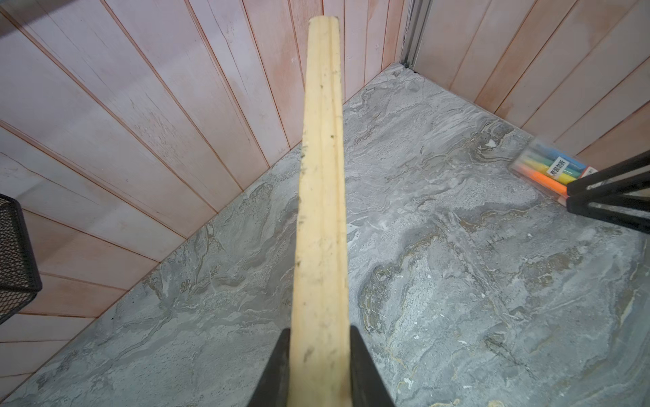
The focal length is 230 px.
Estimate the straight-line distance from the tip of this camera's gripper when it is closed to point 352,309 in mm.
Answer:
317

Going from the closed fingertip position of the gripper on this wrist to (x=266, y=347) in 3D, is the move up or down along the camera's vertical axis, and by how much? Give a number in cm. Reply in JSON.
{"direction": "down", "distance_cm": 15.9}

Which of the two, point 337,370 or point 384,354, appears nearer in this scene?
point 337,370

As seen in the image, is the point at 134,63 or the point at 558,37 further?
the point at 558,37

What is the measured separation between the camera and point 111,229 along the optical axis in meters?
0.353

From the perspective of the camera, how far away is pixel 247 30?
32.7 centimetres

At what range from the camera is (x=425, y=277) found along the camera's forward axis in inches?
15.61

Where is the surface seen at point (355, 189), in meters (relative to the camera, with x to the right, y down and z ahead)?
(0.077, -0.040, 0.475)

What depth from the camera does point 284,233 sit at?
0.449m

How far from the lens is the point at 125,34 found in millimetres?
244

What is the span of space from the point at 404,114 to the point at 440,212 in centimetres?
24.0

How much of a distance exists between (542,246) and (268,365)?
1.723ft

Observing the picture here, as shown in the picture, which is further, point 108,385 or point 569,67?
point 569,67

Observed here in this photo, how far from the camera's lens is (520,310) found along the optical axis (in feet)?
1.199

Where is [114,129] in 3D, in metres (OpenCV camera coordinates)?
(-0.254, -0.095, 0.284)

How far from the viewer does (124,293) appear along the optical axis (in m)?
0.441

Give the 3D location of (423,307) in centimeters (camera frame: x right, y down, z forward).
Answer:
(17.5, 15.1, 37.9)

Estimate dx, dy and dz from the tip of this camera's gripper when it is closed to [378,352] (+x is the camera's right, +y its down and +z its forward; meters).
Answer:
(0.096, 0.158, 0.266)

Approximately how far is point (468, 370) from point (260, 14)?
576 millimetres

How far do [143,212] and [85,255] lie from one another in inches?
3.78

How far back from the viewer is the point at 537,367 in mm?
336

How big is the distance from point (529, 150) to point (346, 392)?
1.942 feet

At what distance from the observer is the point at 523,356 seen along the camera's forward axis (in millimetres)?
342

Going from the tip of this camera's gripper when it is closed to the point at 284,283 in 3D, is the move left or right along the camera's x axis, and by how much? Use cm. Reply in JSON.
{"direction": "left", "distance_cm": 6.0}

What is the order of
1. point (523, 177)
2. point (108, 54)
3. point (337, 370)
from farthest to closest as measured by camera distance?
point (523, 177)
point (108, 54)
point (337, 370)

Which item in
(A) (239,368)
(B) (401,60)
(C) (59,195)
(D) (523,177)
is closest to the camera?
(C) (59,195)

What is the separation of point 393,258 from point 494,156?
30.8 cm
